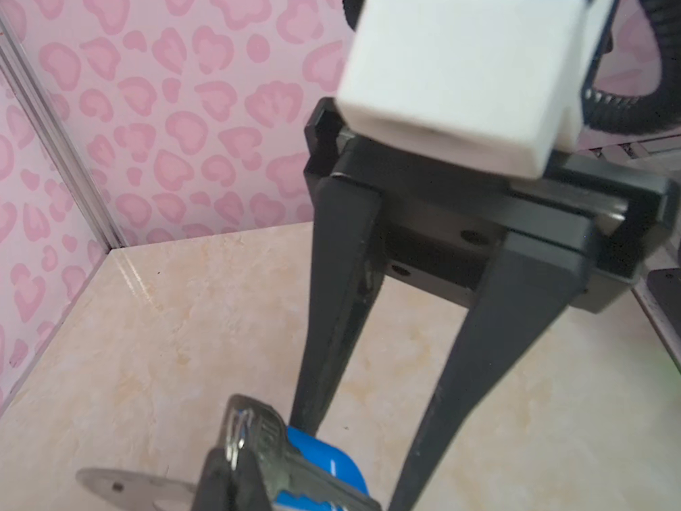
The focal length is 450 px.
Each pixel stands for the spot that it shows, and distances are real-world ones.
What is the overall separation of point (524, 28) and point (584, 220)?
0.255 feet

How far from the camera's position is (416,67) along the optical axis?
0.07 m

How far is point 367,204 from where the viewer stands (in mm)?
143

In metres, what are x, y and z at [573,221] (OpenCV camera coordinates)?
(0.057, -0.009, 0.134)

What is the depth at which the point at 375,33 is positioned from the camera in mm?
73

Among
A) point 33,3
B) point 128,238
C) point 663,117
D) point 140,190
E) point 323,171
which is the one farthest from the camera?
point 128,238

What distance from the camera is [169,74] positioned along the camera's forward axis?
24.60 inches

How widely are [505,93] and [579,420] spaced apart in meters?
0.41

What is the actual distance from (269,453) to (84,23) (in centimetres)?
68.3

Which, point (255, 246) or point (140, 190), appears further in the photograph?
point (140, 190)

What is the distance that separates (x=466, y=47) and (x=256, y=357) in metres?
0.49

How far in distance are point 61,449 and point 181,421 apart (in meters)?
0.15

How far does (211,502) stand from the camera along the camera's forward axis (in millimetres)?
77

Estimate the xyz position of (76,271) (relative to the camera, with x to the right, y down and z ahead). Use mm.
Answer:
(-458, 29, 714)

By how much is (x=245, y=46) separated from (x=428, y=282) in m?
0.53

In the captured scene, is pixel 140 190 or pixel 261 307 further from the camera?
pixel 140 190

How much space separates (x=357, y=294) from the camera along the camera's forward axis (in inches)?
6.36

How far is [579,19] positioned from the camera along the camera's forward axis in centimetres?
6.8

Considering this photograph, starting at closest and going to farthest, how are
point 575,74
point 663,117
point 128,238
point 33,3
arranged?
1. point 575,74
2. point 663,117
3. point 33,3
4. point 128,238

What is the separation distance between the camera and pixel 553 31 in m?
0.07

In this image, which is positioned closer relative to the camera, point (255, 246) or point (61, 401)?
point (61, 401)

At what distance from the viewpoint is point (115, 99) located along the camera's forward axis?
0.65 m

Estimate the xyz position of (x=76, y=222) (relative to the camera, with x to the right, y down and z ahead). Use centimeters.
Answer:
(-46.7, -5.3, 72.3)
